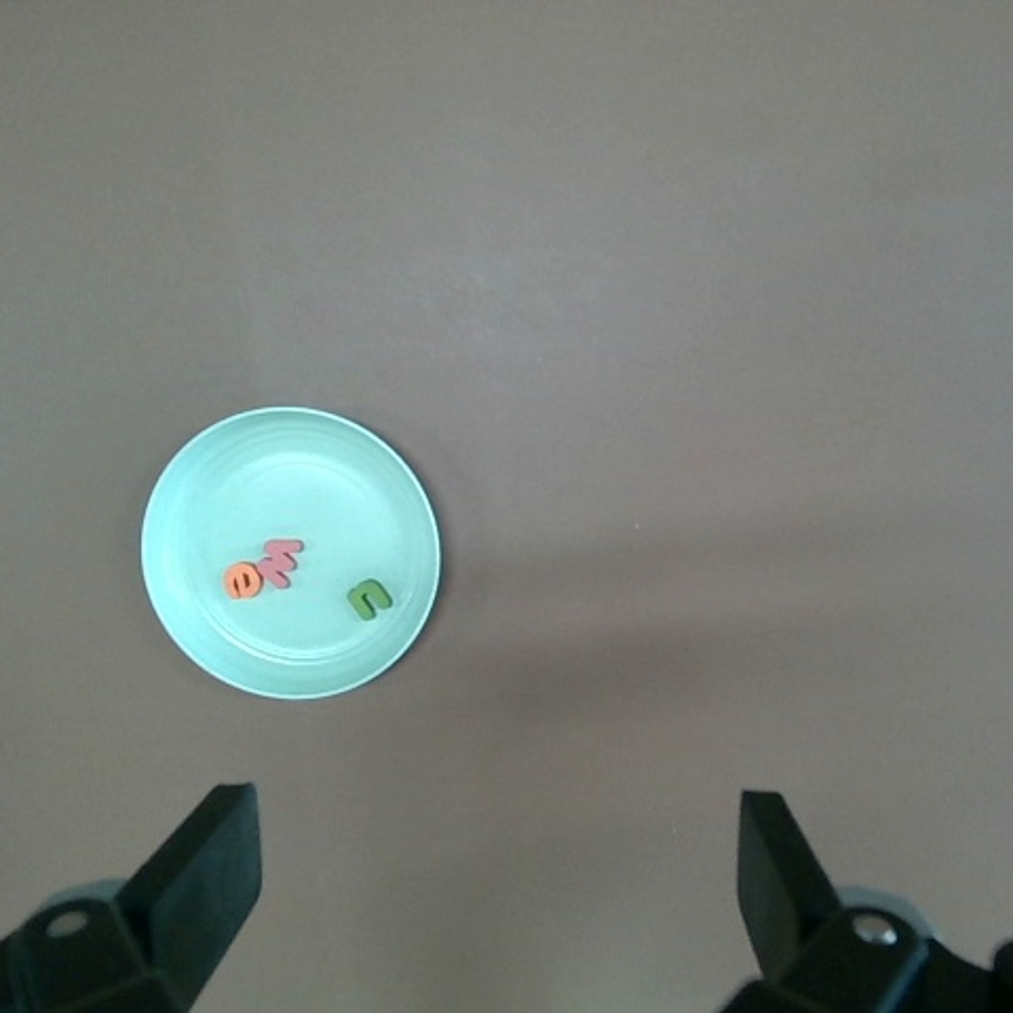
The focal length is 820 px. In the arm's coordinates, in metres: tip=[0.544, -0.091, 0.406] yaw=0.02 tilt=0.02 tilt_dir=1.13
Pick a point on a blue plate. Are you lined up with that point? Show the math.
Blue plate: pixel (304, 475)
Where the gripper would land: (535, 536)
Error right in the image ≈ -0.156 m
Error up in the image ≈ 0.045 m
Image right, in the arm's axes = (cos(yaw), sin(yaw)) = (cos(0.02), sin(0.02)) = (1.000, 0.020)
Image up, in the arm's axes = (-sin(yaw), cos(yaw)) = (-0.020, 1.000)
Move = error right · image right + error up · image up = -0.156 · (1.000, 0.020) + 0.045 · (-0.020, 1.000) = (-0.157, 0.042) m
New position = tip + move = (0.544, -0.091) + (-0.157, 0.042) = (0.387, -0.049) m
Length of the move = √((-0.157)² + 0.042²) = 0.163 m
Lined up (within 0.02 m)? 0.163 ≥ 0.02, so no
